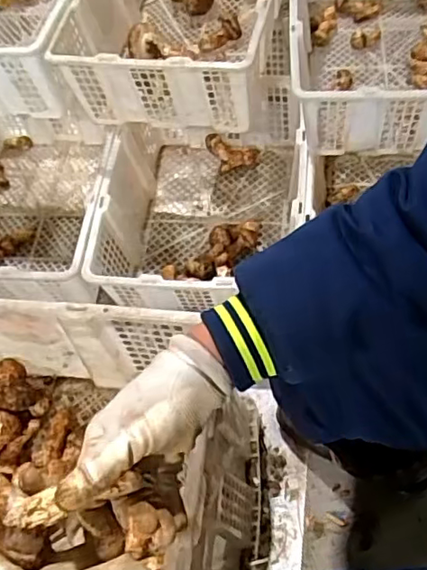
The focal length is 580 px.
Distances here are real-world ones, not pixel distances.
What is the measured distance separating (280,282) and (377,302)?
0.07 meters

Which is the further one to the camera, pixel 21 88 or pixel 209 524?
pixel 21 88

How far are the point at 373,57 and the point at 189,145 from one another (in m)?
0.42

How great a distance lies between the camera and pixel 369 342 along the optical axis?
429mm

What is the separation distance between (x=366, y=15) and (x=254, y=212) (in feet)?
1.51

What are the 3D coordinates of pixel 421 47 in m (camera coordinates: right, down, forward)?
(0.402, -0.459, 1.087)

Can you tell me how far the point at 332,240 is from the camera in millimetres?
422

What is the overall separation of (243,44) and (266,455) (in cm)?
79.6

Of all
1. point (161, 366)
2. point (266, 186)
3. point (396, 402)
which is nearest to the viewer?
point (161, 366)

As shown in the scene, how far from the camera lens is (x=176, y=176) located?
1.24 metres

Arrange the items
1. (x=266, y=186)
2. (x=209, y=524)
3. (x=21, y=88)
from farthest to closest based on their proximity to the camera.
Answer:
(x=266, y=186)
(x=21, y=88)
(x=209, y=524)

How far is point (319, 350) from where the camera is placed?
426 millimetres

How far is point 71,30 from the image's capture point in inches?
40.27

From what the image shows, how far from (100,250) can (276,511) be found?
0.51m

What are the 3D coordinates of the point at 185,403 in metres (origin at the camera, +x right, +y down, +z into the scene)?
(-0.019, 0.084, 0.415)

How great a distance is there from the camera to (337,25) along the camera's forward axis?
3.727 feet

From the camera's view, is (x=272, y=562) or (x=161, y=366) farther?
(x=272, y=562)

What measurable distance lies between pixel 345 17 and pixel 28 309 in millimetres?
891

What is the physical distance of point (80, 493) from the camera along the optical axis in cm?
37.6

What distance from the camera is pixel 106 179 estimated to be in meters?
1.04

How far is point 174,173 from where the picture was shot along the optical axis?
4.082ft

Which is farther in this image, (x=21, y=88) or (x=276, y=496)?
(x=21, y=88)

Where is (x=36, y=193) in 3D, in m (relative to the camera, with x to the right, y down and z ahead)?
(-0.370, -0.193, 1.256)
